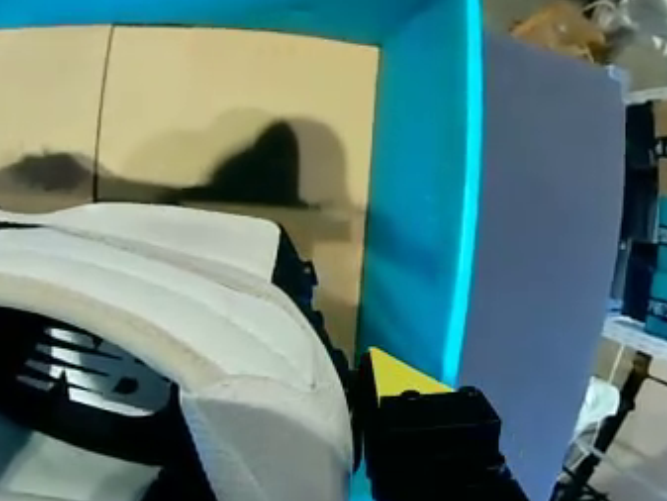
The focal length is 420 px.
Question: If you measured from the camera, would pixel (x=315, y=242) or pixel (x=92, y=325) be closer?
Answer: Pixel (x=92, y=325)

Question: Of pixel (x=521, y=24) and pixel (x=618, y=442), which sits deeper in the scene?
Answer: Pixel (x=618, y=442)

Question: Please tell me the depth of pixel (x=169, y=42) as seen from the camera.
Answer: Approx. 26.2 cm

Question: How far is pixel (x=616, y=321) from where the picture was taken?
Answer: Approx. 110.8 cm

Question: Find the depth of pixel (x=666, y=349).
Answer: Approx. 87.7 cm

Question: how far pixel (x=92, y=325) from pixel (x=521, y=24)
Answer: Approx. 137.8 cm

